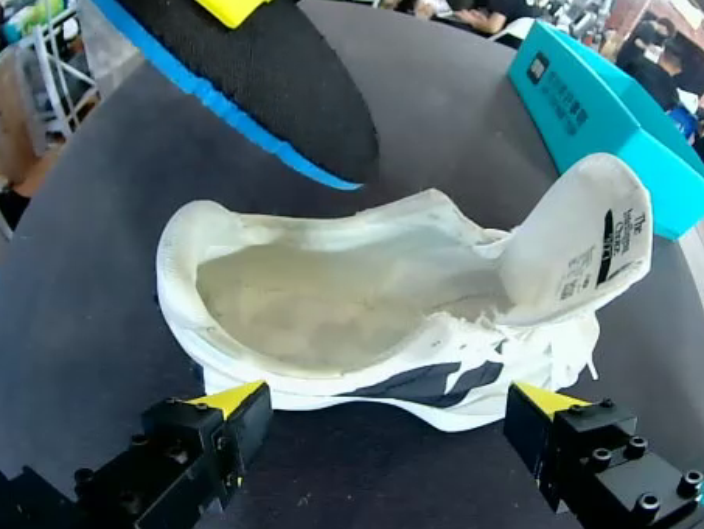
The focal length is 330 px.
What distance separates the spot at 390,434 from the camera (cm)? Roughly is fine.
About 19 centimeters.
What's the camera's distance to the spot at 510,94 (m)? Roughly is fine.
It's roughly 0.47 meters from the lens.
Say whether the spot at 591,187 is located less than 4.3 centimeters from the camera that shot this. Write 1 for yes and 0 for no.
0
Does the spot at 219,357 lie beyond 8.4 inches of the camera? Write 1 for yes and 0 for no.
0
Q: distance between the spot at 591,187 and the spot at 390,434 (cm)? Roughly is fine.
I'd say 18 centimeters.
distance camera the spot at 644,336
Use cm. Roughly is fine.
Depth: 26 centimeters.
